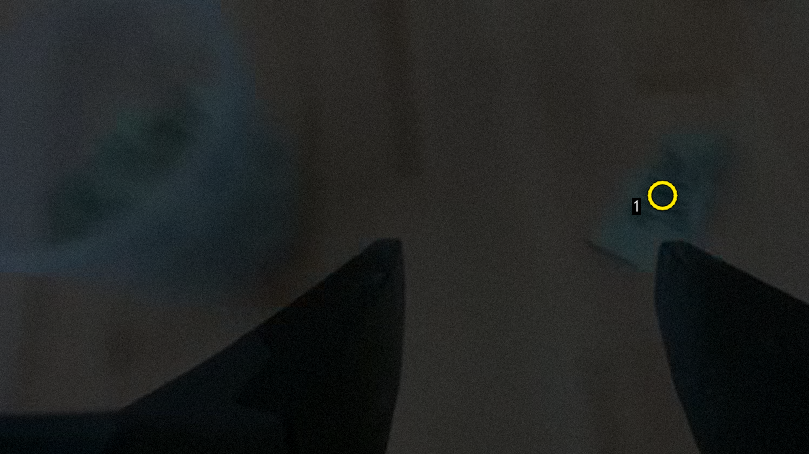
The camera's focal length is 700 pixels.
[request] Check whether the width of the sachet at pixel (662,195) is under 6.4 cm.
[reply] Yes.
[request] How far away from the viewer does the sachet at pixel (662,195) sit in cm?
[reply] 24.1 cm.
